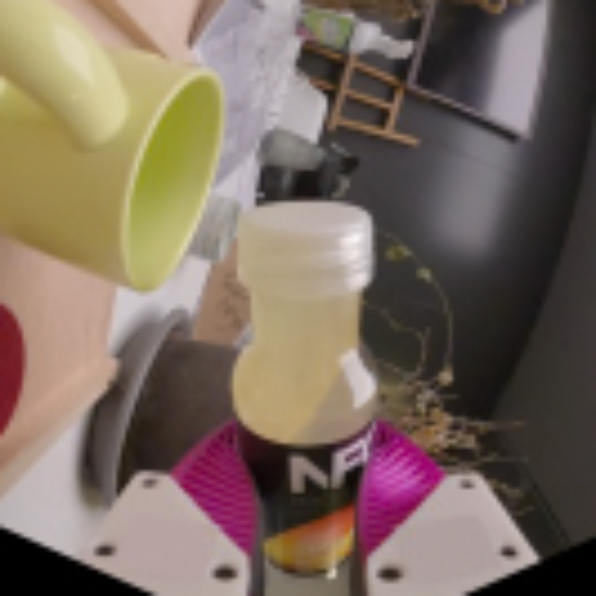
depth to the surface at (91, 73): 0.065m.
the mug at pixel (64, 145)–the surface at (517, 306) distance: 2.953m.
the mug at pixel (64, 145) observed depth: 0.083m.
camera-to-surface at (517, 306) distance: 2.529m.
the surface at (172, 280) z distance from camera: 0.484m.
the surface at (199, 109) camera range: 0.132m.
